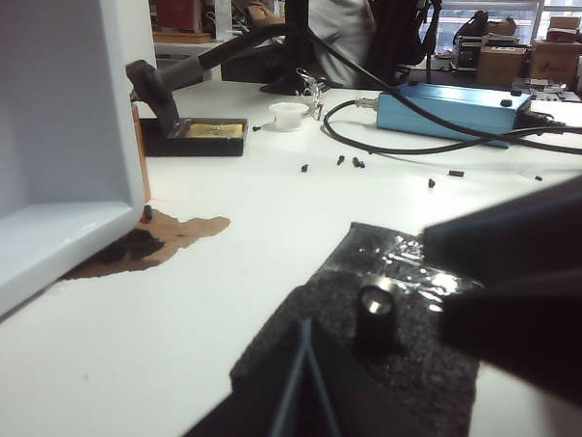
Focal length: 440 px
lens-to-point at 71,224 distance (inches)	10
camera proximity the point at 162,56 vs the point at 325,68	point at 162,56
the point at 273,261 camera depth (inches)	10
depth reading for the point at 486,228 (inches)	4
the point at 31,420 or the point at 228,63 farther away	point at 228,63
range the point at 31,420 to the point at 162,56 (inches)	51
